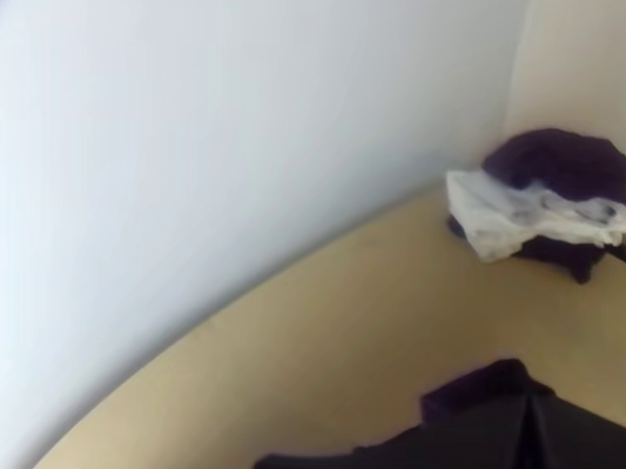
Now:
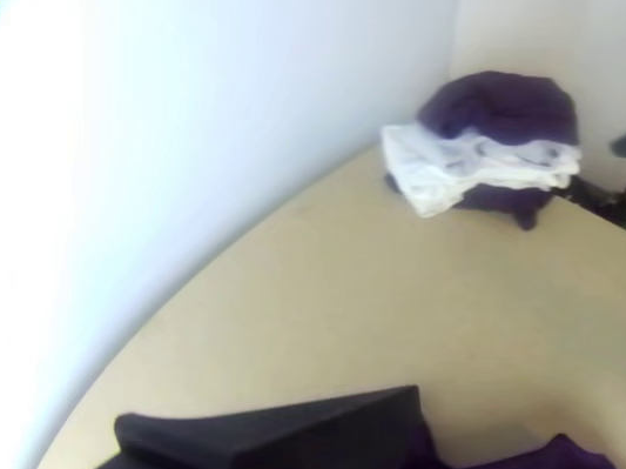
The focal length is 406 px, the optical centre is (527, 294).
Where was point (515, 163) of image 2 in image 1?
[573, 218]
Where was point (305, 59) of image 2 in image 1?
[378, 96]
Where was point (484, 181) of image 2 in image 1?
[543, 233]
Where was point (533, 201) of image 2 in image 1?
[588, 256]
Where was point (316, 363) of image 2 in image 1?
[374, 388]
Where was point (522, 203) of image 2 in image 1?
[577, 258]
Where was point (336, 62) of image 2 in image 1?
[405, 104]
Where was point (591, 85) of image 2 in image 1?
out of view
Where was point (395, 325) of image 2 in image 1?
[454, 359]
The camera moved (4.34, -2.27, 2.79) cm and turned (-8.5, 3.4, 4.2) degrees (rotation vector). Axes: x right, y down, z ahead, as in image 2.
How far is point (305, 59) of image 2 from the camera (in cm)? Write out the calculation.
Match in image 1: (378, 96)
Lens distortion: too large to triangulate
Estimated depth ≈ 53.0 cm
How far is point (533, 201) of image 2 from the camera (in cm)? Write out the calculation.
Match in image 1: (588, 256)
Lens distortion: small
With the camera's turn undone = (588, 256) rotated by (8.5, -3.4, -4.2) degrees = (560, 191)
Parallax in x = 560 - 533 = 27 px
Pixels from centre = 560 - 527 = 33 px
Depth = (focal length * move right - pixels from centre * move ahead) / parallax = (406 * 4.34 - 33 * 2.79) / 27 = (1762.04 - 92.07) / 27 = 1669.97 / 27 = 61.9 cm
